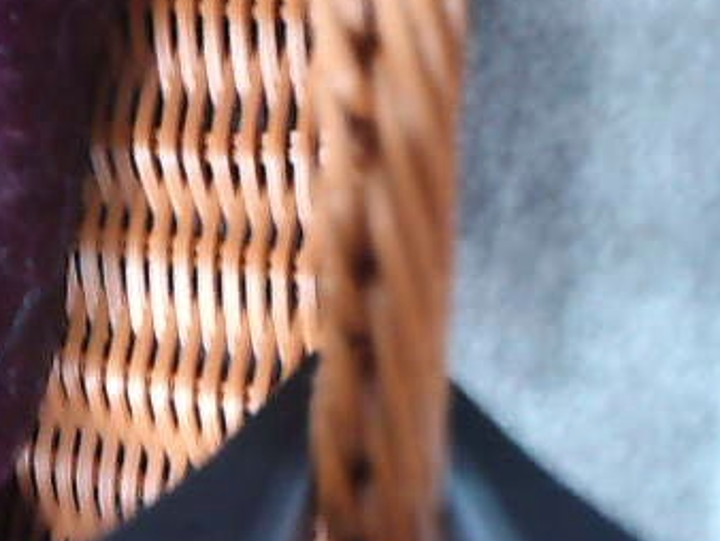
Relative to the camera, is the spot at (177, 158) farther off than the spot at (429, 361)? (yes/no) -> yes
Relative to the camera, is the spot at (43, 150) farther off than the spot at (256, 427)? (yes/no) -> yes
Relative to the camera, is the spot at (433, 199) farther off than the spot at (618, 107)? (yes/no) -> no
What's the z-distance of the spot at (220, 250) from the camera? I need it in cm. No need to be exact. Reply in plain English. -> It's 17cm away.
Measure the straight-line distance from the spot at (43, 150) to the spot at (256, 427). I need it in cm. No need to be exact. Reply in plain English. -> Roughly 7cm.
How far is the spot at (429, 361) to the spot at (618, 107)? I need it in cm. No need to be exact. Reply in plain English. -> approx 7cm
